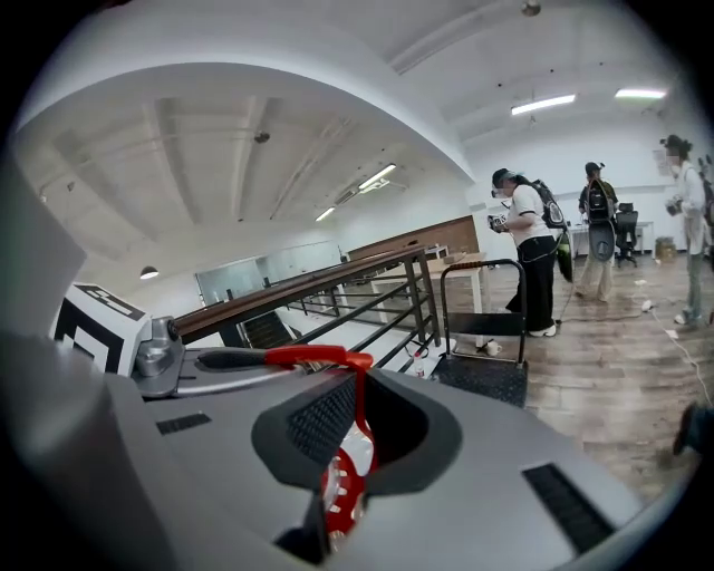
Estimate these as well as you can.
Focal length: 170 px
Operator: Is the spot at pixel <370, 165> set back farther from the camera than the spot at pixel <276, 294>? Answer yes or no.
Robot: Yes
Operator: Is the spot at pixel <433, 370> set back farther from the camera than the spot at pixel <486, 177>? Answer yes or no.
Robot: No
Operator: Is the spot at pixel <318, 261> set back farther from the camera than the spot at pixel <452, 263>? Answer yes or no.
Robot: Yes
